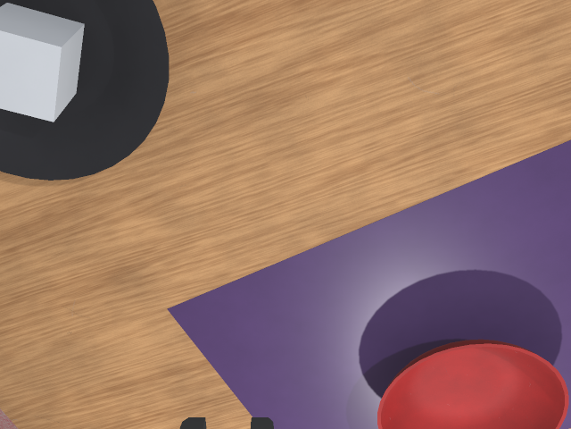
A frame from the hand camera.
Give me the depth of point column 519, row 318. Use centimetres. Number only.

50.2

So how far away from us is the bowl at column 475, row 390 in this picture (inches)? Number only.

21.2

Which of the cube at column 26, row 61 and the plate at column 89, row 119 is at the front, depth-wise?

cube

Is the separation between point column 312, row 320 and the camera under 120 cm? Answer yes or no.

Yes.

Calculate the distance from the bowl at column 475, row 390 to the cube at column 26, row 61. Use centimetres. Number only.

42.3

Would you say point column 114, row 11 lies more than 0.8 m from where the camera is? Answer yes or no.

No.

